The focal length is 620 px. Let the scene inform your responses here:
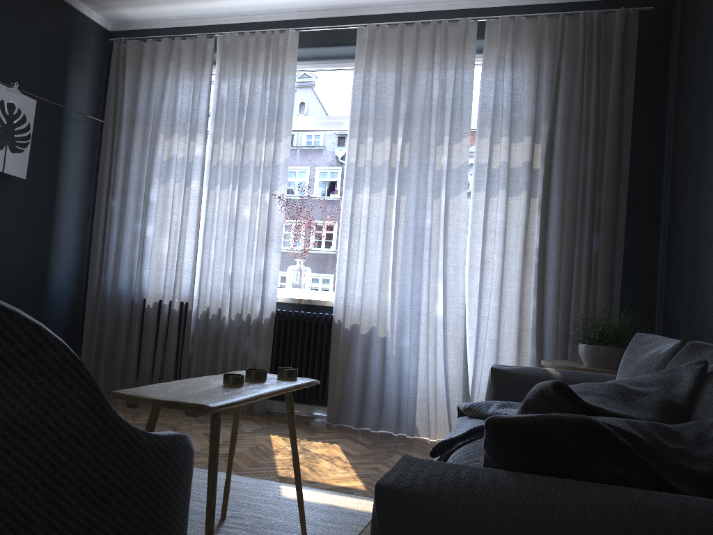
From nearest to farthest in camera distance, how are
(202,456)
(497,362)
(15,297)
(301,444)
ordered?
(202,456)
(301,444)
(497,362)
(15,297)

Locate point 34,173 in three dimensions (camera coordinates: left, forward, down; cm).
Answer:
(236, 453, -76)

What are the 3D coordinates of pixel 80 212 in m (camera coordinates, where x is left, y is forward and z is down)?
(2.23, 4.99, -0.53)

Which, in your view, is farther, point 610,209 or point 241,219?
point 241,219

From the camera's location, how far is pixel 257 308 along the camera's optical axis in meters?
4.41

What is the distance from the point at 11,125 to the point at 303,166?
2.04 m

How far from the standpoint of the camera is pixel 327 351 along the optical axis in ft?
14.2

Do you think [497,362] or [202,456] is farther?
[497,362]

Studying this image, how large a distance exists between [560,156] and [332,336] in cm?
190

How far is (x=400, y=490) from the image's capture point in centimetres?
80

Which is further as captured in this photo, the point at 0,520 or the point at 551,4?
the point at 551,4

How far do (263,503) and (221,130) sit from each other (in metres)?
3.00

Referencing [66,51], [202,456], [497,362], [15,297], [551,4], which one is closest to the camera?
[202,456]

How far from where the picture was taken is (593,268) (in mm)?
3814

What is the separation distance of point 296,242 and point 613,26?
8.26 ft

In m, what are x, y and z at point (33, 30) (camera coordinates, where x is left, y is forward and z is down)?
(2.32, 4.43, -1.77)

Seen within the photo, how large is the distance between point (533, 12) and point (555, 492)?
4073 mm

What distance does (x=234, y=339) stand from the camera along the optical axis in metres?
4.45

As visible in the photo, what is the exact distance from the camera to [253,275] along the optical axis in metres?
4.45

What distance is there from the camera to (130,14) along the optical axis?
4.95 meters

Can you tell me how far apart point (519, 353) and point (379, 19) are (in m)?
2.59

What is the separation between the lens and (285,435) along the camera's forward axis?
3752mm

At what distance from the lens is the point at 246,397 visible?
5.51 ft
